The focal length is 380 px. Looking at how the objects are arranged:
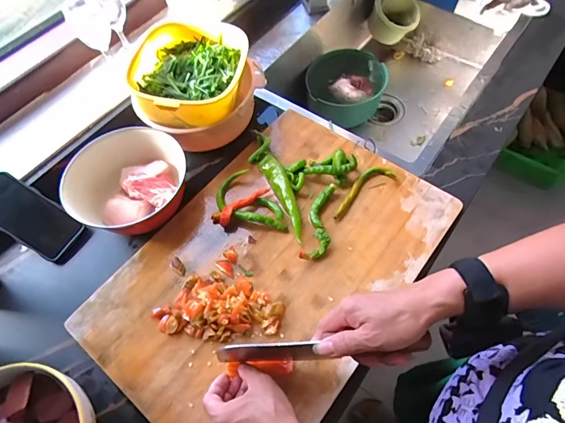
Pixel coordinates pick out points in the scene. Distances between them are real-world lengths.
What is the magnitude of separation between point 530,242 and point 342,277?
23.9cm

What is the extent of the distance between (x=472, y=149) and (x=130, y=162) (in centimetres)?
57.7

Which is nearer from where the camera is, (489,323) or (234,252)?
(489,323)

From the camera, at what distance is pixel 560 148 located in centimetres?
141.6

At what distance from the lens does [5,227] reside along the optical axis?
560 millimetres

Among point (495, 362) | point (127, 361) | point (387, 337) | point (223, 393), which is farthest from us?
point (127, 361)

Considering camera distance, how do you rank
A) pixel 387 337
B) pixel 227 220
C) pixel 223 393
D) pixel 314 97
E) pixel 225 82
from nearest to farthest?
pixel 387 337
pixel 223 393
pixel 227 220
pixel 225 82
pixel 314 97

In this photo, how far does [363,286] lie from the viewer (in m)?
0.51

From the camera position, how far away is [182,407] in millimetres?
451

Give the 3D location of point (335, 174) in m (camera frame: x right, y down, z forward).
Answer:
(0.082, -0.058, 0.580)

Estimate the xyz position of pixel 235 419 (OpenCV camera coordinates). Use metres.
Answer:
(-0.047, 0.208, 0.376)

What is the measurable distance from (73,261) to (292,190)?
358 millimetres

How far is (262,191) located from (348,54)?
1.726 feet

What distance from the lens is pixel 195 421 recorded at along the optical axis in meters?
0.44

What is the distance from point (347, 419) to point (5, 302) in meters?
0.88

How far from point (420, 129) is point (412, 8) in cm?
32.8

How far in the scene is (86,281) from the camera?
574 mm

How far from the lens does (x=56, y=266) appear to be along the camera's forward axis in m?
0.58

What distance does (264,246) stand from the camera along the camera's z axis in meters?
0.55

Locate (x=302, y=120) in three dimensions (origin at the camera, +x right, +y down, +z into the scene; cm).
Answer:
(3.6, -16.2, 66.6)

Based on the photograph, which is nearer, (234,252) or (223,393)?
(223,393)

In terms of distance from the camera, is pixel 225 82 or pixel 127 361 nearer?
pixel 127 361

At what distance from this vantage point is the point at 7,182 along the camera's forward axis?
0.58m
